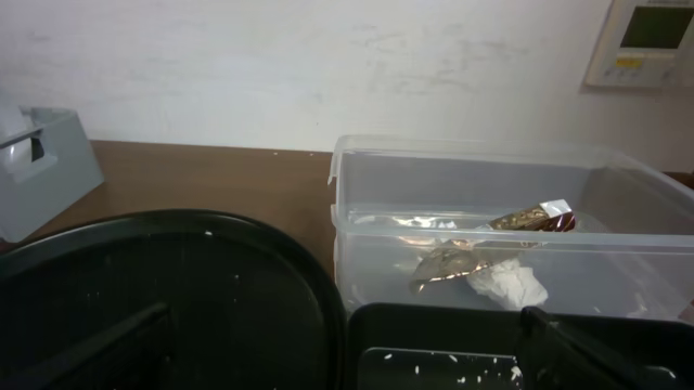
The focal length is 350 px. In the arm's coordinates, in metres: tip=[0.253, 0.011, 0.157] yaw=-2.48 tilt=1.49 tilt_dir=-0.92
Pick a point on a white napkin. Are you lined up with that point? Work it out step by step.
White napkin: at (504, 284)
Where the gripper would land if it went straight down: below the picture
Offset right in the picture: about 0.135 m
Offset up in the picture: about 0.149 m
Picture right, in the arm's axes = (cos(yaw), sin(yaw)) = (cos(-2.48), sin(-2.48)) = (-0.789, -0.614)
Picture up, in the arm's axes = (-sin(yaw), cos(yaw)) = (0.614, -0.789)
Move = offset right * picture right + offset up * picture up = 0.135 * (-0.789, -0.614) + 0.149 * (0.614, -0.789) = (-0.015, -0.200) m
New position = tip + move = (0.253, 0.011) + (-0.015, -0.200) = (0.238, -0.189) m
Length of the move = sqrt((-0.015)^2 + (-0.200)^2) = 0.201 m
Lined up (within 0.02 m)? 0.201 >= 0.02, so no
